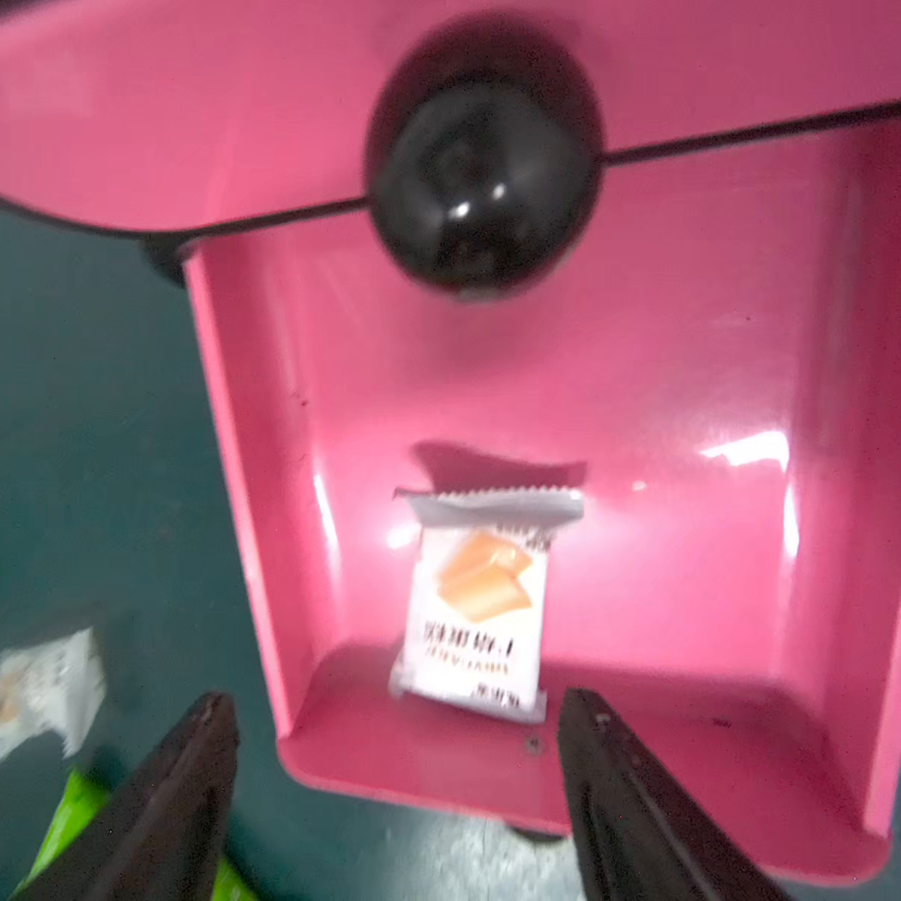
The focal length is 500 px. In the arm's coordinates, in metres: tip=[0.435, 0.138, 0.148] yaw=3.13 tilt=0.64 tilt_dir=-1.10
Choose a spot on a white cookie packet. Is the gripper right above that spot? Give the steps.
White cookie packet: at (468, 661)
Where the gripper would land: (457, 630)
Offset right in the picture: about 0.002 m
Offset up in the picture: about -0.010 m
Picture right, in the arm's axes = (cos(yaw), sin(yaw)) = (cos(3.13), sin(3.13)) = (-1.000, 0.012)
Picture up, in the arm's axes = (-sin(yaw), cos(yaw)) = (-0.012, -1.000)
Move = offset right * picture right + offset up * picture up = 0.002 * (-1.000, 0.012) + (-0.010) * (-0.012, -1.000) = (-0.002, 0.010) m
Goal = tip + move = (0.435, 0.138) + (-0.002, 0.010) = (0.433, 0.148) m
Length of the move = sqrt((-0.002)^2 + 0.010^2) = 0.010 m
Lined up (within 0.02 m)? 0.010 < 0.02, so yes
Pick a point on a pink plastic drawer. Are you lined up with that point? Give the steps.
Pink plastic drawer: at (728, 373)
Where the gripper would land: (457, 630)
Offset right in the picture: about 0.077 m
Offset up in the picture: about 0.073 m
Picture right, in the arm's axes = (cos(yaw), sin(yaw)) = (cos(3.13), sin(3.13)) = (-1.000, 0.012)
Picture up, in the arm's axes = (-sin(yaw), cos(yaw)) = (-0.012, -1.000)
Move = offset right * picture right + offset up * picture up = 0.077 * (-1.000, 0.012) + 0.073 * (-0.012, -1.000) = (-0.078, -0.072) m
Goal = tip + move = (0.435, 0.138) + (-0.078, -0.072) = (0.357, 0.066) m
Length of the move = sqrt((-0.078)^2 + (-0.072)^2) = 0.106 m
Lined up (within 0.02 m)? 0.106 >= 0.02, so no
